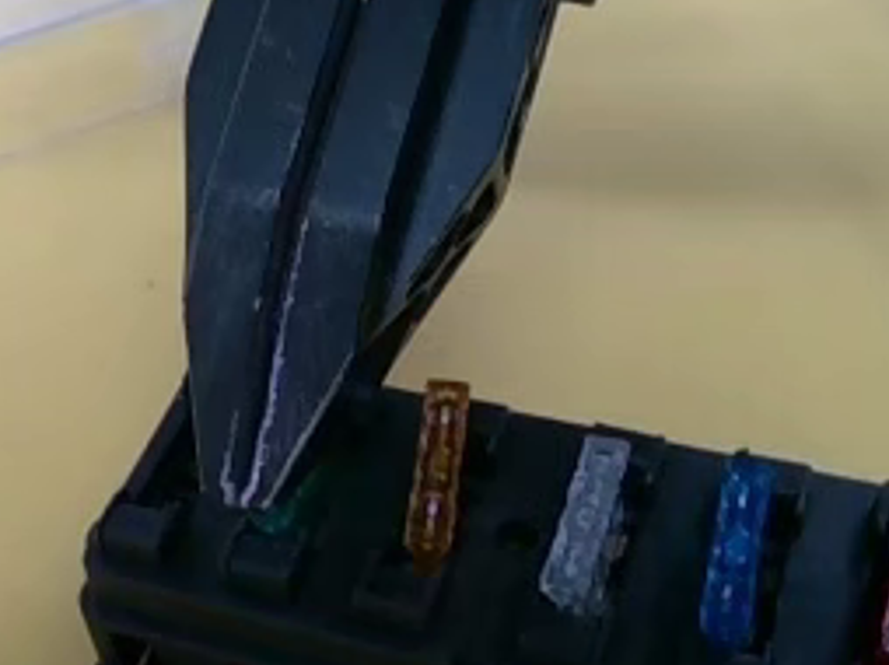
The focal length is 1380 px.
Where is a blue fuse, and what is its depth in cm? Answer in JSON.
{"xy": [743, 551], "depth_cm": 13.9}
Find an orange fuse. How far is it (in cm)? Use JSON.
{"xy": [442, 474], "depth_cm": 14.7}
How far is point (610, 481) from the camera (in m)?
0.146
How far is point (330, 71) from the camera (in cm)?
13.6
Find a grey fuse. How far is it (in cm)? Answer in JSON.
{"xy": [589, 530], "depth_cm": 14.3}
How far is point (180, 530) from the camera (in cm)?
15.5
